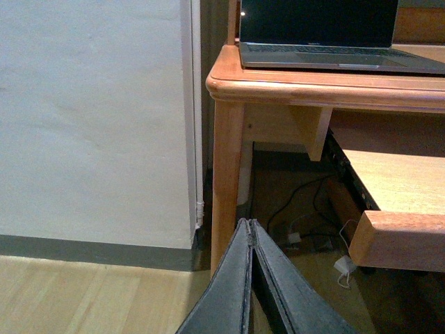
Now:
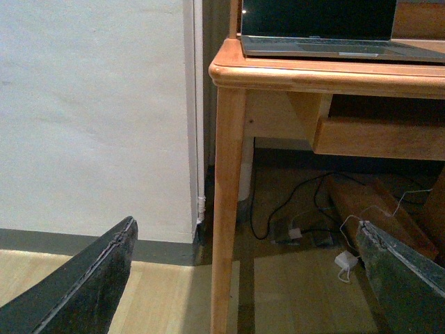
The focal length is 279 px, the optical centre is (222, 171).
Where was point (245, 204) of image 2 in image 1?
[244, 208]
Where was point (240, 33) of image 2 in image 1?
[238, 38]
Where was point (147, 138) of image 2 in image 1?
[144, 145]
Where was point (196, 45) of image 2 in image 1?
[194, 51]
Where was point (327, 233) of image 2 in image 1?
[327, 237]
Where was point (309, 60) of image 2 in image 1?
[308, 71]
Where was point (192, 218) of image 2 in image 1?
[190, 223]
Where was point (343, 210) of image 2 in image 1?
[342, 214]
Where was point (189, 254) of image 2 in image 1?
[188, 259]
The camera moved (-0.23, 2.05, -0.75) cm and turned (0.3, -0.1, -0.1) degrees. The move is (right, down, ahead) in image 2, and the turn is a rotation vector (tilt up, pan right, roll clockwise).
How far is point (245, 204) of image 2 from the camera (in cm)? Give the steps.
In image 1: (244, 208)
Lens distortion: small
Corrected for the turn = (244, 208) rotated by (-0.3, 0.1, 0.1) degrees = (244, 210)
Disparity in y = 210 − 204 = 6 px, too small to triangulate
Depth by eye ≈ 111.2 cm
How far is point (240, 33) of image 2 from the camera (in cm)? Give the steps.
In image 1: (238, 38)
Lens distortion: small
Corrected for the turn = (238, 38) rotated by (-0.3, 0.1, 0.1) degrees = (239, 40)
Disparity in y = 40 − 33 = 7 px, too small to triangulate
Depth by eye ≈ 57.7 cm
